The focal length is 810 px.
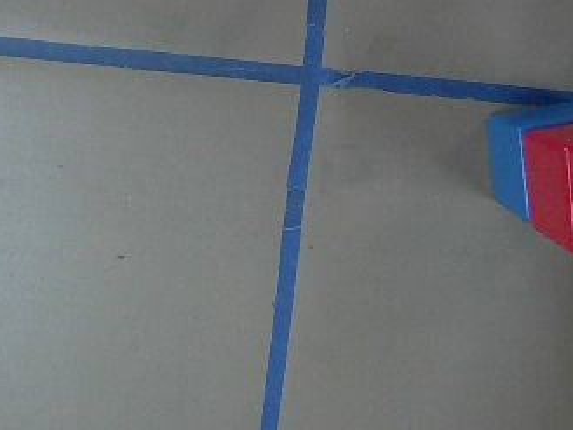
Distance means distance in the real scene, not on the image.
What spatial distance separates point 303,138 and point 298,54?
0.045m

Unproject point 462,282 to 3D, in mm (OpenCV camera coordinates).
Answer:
(99, 38, 465)

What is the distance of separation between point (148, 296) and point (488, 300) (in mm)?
193

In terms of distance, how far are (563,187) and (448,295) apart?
124 mm

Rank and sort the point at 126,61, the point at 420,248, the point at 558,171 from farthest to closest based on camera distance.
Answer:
the point at 420,248, the point at 126,61, the point at 558,171

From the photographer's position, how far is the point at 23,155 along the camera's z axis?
43.1 centimetres

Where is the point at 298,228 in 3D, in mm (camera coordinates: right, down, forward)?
(7, 8, 451)

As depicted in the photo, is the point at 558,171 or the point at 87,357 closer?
the point at 558,171

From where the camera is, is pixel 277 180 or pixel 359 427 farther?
pixel 359 427

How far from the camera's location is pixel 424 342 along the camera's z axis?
47.2 centimetres

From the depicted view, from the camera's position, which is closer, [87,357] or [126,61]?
[126,61]

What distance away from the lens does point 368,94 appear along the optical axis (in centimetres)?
43.6

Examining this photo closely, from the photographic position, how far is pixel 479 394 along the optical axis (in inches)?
18.95

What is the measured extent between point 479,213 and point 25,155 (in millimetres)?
251

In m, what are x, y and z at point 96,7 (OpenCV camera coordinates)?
(-0.099, -0.108, 0.416)

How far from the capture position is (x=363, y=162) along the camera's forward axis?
0.445 m

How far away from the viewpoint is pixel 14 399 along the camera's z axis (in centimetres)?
46.2

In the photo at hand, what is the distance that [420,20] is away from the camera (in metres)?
0.429

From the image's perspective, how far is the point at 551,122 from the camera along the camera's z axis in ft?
1.311

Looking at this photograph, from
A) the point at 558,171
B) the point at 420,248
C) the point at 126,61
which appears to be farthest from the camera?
the point at 420,248

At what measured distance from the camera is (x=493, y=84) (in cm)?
44.0

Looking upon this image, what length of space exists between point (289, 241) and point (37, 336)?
6.02 inches

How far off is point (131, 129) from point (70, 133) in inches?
1.29
